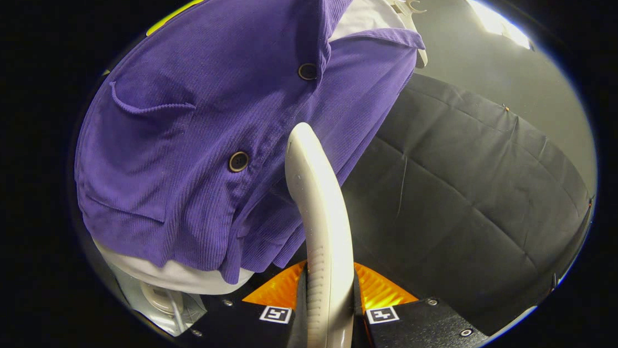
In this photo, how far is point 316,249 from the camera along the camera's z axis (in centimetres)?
10.2

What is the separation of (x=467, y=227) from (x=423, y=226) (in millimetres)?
138

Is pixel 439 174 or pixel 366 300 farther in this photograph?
pixel 439 174

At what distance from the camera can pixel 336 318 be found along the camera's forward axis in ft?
0.221

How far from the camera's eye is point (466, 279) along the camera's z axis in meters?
0.267

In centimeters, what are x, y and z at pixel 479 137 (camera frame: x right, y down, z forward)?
(56.4, -15.9, 39.8)

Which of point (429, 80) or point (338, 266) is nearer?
point (338, 266)

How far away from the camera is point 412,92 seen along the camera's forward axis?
0.617m

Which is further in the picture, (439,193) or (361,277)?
(439,193)

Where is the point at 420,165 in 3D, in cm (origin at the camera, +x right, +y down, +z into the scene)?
(34.9, -3.7, 49.5)

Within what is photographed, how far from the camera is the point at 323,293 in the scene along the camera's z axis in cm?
8.1

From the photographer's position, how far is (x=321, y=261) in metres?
0.096

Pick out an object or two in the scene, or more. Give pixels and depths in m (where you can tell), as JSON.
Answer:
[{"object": "black booth wall", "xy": [469, 189], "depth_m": 0.376}, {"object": "pale hanger", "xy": [408, 6]}]

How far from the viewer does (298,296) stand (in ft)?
0.253

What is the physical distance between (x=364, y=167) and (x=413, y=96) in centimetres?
42.9

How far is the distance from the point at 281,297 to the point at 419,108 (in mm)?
762

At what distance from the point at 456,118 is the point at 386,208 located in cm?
46.7

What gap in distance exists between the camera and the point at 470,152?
406mm
